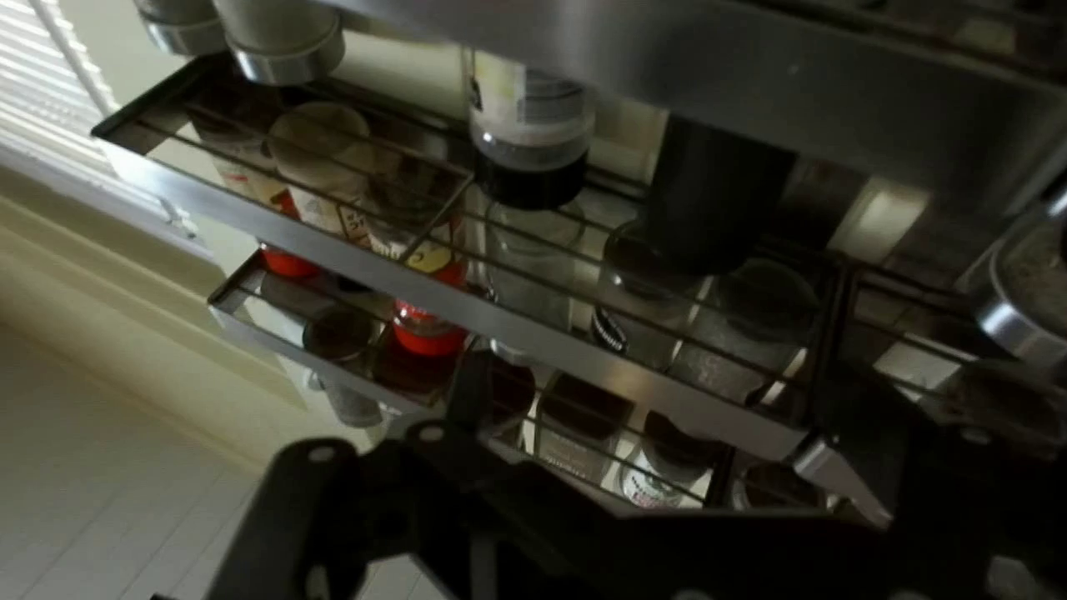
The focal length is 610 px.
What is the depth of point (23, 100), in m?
0.663
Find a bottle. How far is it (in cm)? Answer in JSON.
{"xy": [531, 107], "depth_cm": 19.2}
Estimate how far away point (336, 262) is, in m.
0.244
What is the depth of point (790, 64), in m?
0.108
